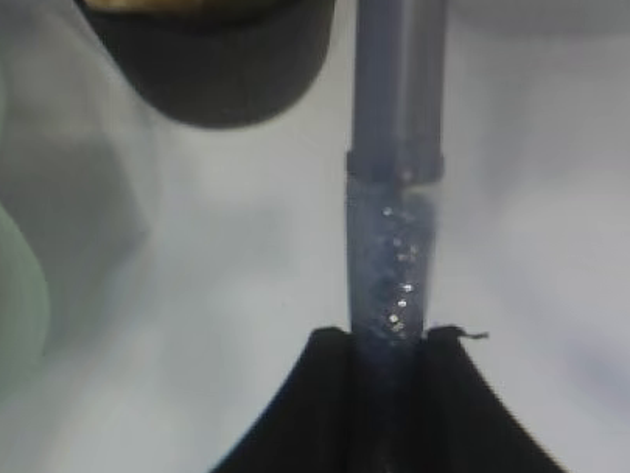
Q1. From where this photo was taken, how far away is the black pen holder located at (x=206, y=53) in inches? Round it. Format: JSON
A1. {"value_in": 7}

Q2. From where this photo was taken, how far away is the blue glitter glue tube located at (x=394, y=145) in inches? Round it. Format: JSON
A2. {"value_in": 4}

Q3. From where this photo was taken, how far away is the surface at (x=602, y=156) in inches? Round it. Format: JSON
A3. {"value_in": 11}

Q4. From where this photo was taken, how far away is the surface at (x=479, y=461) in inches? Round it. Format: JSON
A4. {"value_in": 3}

